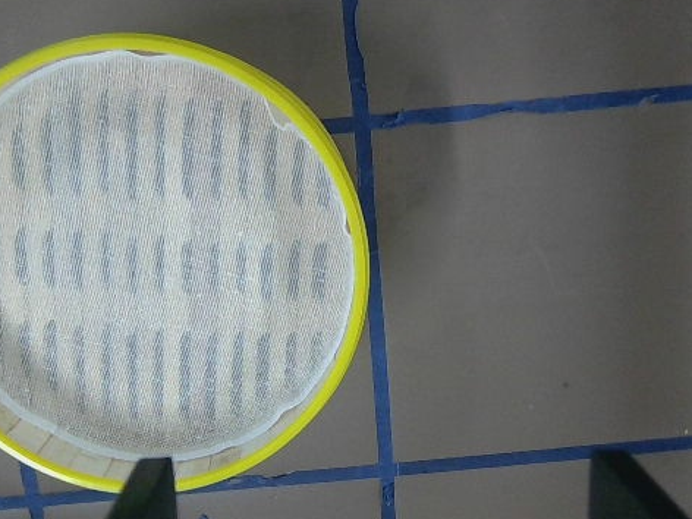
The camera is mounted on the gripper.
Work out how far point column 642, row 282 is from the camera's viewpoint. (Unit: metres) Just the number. 0.450
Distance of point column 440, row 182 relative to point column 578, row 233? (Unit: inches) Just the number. 3.8
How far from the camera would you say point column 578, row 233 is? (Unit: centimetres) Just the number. 44.0
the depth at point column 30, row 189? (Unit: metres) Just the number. 0.336
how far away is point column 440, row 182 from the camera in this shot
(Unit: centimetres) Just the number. 42.9
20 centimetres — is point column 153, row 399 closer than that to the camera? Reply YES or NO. NO.
